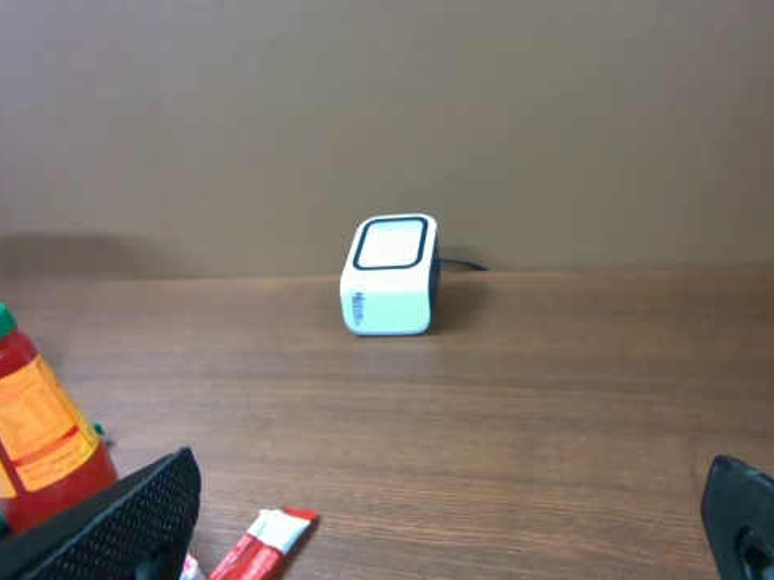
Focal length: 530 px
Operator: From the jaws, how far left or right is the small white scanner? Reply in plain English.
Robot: 63 millimeters left or so.
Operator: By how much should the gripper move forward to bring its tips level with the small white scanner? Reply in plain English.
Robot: Around 395 millimeters forward.
